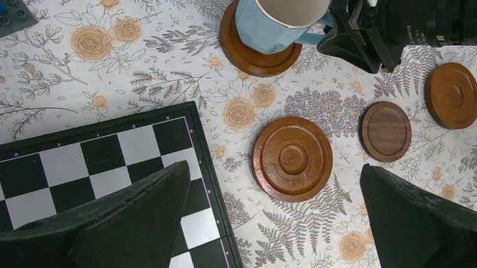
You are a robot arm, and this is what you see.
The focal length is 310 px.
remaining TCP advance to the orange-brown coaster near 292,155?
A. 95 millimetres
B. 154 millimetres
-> B.
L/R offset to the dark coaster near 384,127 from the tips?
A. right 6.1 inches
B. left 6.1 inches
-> A.
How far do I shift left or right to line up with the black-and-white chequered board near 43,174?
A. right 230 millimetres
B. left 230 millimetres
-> B.
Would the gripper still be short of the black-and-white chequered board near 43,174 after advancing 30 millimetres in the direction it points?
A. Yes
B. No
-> A.
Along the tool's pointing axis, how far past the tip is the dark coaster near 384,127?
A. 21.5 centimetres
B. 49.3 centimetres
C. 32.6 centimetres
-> A.
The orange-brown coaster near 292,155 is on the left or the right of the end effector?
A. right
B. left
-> A.
